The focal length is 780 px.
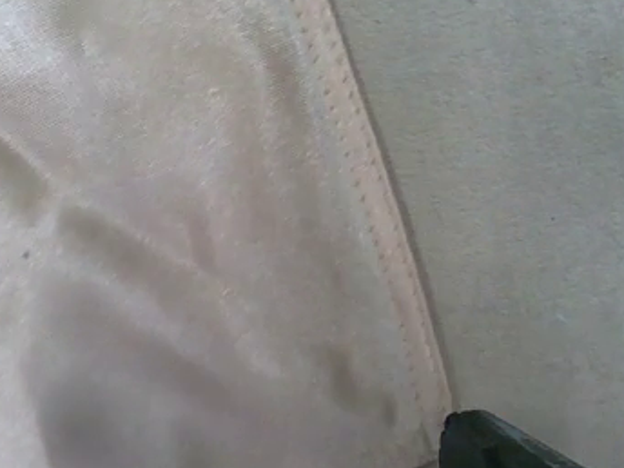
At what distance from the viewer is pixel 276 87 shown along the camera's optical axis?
15.9 centimetres

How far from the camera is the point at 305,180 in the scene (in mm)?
160

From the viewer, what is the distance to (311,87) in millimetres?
159

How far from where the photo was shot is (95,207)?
16.2 centimetres

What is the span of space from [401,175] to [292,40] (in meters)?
0.03

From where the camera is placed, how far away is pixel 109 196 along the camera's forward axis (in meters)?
0.16

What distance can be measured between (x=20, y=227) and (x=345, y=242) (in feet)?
0.23

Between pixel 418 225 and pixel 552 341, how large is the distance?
0.119ft

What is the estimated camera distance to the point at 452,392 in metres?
0.16

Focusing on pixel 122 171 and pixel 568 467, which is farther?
pixel 122 171

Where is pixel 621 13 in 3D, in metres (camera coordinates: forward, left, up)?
(0.157, -0.059, 0.042)

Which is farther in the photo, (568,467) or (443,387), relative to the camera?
(443,387)

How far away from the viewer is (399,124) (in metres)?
0.16

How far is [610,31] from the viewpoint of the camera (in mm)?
157

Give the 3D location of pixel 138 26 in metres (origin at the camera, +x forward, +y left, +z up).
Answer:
(0.159, 0.035, 0.042)

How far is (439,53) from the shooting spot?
15.8 cm

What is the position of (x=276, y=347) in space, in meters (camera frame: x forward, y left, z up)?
(0.163, 0.008, -0.024)

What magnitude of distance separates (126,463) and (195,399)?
21 millimetres

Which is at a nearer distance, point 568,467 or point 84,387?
point 568,467
